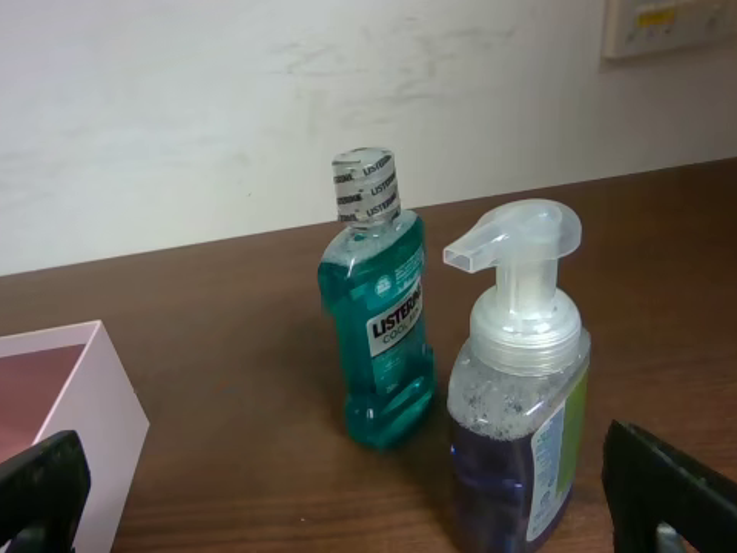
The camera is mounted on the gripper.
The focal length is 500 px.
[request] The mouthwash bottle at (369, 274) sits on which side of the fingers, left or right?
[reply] Right
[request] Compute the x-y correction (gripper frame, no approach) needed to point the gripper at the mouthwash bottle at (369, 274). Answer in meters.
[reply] Right: 0.021 m; down: 0.033 m
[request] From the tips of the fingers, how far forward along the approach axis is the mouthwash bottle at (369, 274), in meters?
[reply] 0.157 m
